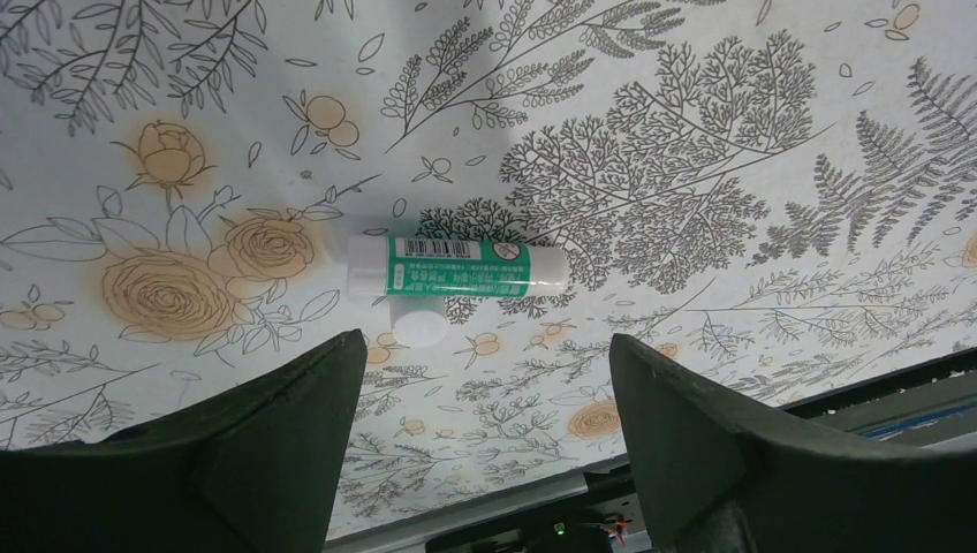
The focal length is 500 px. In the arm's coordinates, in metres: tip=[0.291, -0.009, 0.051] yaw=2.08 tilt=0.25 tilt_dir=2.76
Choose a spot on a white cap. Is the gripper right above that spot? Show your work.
White cap: pixel (418, 322)
Going straight down, the gripper lands at: (471, 294)
Error right in the image ≈ -0.019 m
Error up in the image ≈ -0.009 m
Image right, in the arm's axes = (cos(yaw), sin(yaw)) = (cos(2.08), sin(2.08)) = (-0.487, 0.873)
Image up, in the arm's axes = (-sin(yaw), cos(yaw)) = (-0.873, -0.487)
Move = error right · image right + error up · image up = -0.019 · (-0.487, 0.873) + (-0.009) · (-0.873, -0.487) = (0.017, -0.012) m
New position = tip + move = (0.291, -0.009) + (0.017, -0.012) = (0.308, -0.021) m
Distance to move = √(0.017² + (-0.012)²) = 0.021 m
Lined up (within 0.02 m)? 0.021 ≥ 0.02, so no
